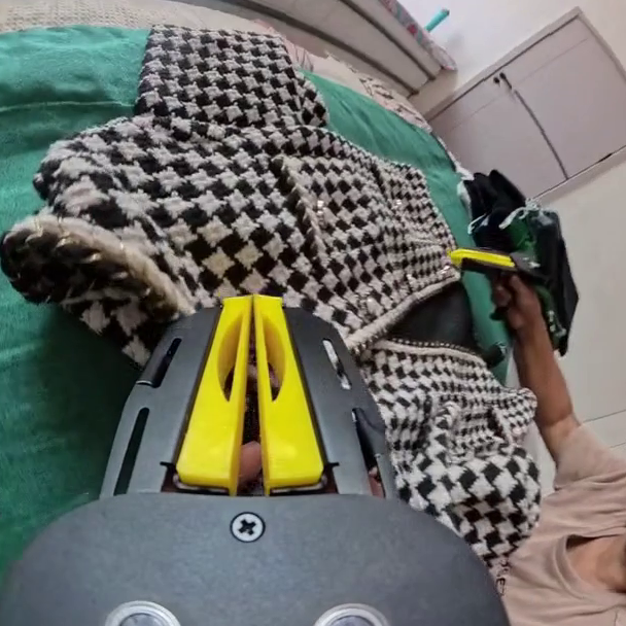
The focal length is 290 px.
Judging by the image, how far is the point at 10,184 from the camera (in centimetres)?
12.5

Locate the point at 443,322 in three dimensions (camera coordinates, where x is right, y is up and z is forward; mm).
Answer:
(227, -17, 487)

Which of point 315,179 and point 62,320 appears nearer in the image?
point 62,320

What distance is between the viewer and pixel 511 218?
2.485 feet

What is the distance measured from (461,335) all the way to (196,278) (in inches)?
19.44

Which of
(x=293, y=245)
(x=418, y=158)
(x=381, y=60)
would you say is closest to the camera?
(x=293, y=245)

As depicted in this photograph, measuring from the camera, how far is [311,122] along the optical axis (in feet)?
1.137

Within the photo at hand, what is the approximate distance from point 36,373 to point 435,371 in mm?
408

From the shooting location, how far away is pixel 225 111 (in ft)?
0.847

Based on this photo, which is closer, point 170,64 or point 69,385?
point 69,385

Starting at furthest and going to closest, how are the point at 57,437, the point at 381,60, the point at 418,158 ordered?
the point at 381,60 > the point at 418,158 > the point at 57,437

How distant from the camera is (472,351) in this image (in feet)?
1.515

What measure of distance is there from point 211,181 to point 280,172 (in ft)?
0.281

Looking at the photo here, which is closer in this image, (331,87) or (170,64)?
(170,64)

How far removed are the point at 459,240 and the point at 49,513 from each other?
3.015 ft

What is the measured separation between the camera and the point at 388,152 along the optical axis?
1.955ft

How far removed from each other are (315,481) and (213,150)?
0.818ft

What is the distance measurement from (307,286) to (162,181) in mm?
150

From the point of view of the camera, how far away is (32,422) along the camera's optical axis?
0.108 metres

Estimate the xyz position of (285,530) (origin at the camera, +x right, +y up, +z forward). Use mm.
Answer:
(-3, -42, 47)

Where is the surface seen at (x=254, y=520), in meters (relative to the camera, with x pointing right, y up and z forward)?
(-0.010, -0.042, 0.049)

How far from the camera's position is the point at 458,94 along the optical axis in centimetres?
202.0

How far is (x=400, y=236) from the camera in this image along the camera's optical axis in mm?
413
